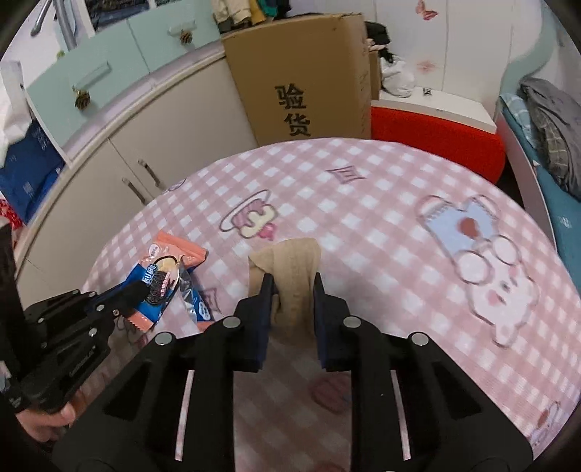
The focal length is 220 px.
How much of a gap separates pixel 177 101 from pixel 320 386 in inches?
29.36

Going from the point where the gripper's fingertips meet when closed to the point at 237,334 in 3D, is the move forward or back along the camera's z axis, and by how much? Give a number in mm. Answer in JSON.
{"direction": "back", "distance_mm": 57}

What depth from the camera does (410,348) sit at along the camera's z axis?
0.203 ft

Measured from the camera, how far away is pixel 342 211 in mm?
174

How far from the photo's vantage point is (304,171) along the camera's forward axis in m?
0.210

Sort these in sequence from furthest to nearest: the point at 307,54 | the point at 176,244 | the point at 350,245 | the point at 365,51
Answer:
the point at 365,51 → the point at 307,54 → the point at 176,244 → the point at 350,245

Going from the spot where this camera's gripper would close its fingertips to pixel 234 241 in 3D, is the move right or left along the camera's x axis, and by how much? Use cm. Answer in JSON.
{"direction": "left", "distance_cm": 4.8}

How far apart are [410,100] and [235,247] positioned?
1.125 m

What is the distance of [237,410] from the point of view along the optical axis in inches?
3.96

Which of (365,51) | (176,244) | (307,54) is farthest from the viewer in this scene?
(365,51)

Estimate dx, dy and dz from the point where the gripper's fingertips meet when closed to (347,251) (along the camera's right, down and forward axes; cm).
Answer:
(3.8, -1.8, 2.4)

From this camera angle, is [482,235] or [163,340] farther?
[482,235]

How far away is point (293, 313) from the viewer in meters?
0.108

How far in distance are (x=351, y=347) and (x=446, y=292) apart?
0.312 ft

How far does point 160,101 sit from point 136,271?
576 mm

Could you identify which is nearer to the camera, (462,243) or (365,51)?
(462,243)

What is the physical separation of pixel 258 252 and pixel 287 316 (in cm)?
4.2

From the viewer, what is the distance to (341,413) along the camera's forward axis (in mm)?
91

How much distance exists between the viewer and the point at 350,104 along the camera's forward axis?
0.632 meters

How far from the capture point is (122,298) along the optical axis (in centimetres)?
12.9

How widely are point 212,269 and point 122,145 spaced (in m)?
0.531

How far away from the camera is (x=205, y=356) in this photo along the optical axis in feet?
0.186

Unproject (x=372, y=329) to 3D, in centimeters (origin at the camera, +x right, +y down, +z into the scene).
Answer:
(3.0, 3.9, 7.3)

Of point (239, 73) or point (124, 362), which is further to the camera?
point (239, 73)

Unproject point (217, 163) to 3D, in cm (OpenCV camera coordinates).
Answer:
(-8.8, -7.2, 24.9)

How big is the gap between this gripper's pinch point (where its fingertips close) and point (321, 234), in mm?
51

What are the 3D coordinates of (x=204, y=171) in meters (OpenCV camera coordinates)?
(-0.104, -0.063, 0.247)
